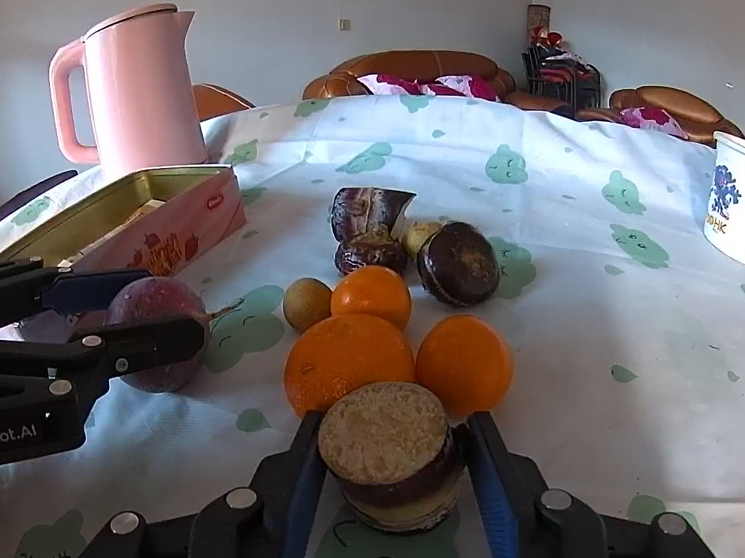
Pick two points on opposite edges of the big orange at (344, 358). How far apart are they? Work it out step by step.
Physical span ≈ 4.5 cm
Opposite edges: (282, 379), (405, 338)
Span in the image = √((405 - 282)² + (379 - 338)²) = 130 px
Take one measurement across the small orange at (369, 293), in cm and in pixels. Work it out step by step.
Physical span ≈ 3.3 cm
Opposite edges: (336, 286), (410, 303)
Span in the image = √((410 - 336)² + (303 - 286)²) = 76 px
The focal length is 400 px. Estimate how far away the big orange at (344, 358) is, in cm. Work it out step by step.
Depth = focal length · physical span / span in the image = 400 · 4.5 / 130 = 13.8 cm
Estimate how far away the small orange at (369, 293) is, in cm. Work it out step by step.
Depth = focal length · physical span / span in the image = 400 · 3.3 / 76 = 17.4 cm
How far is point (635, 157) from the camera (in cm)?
34.0
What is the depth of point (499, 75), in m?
3.16
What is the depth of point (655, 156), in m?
0.33
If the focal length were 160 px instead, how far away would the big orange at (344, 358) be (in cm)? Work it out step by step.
Depth = focal length · physical span / span in the image = 160 · 4.5 / 130 = 5.5 cm
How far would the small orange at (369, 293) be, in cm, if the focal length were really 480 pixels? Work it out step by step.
Depth = focal length · physical span / span in the image = 480 · 3.3 / 76 = 20.8 cm
